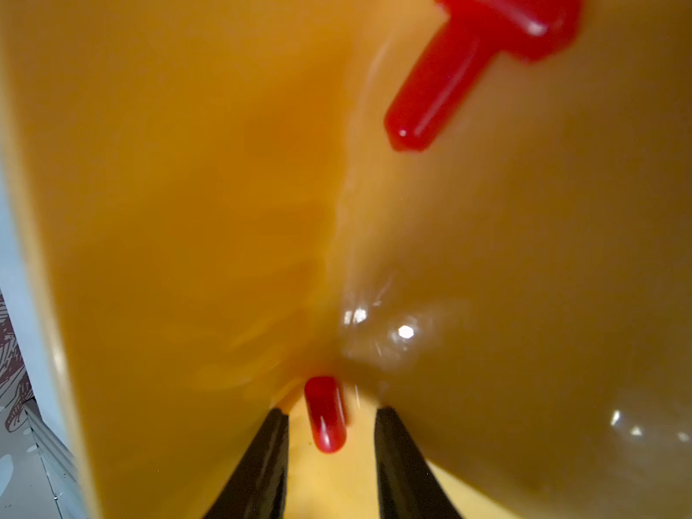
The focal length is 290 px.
Question: Which is nearer to the camera, would you say: the tiny red cylindrical plastic sleeve at pixel (x=324, y=416) or the point at (x=571, y=350)?
Answer: the point at (x=571, y=350)

Question: Estimate depth: the point at (x=302, y=440). No need to be exact.
Answer: 117 millimetres

Question: Does the point at (x=403, y=330) sit beyond the 65 millimetres mark from the camera?
Answer: yes

Question: Give the 3D distance separating the tiny red cylindrical plastic sleeve at pixel (x=324, y=416) and the point at (x=475, y=479). No need to be exact.
Answer: 47 millimetres

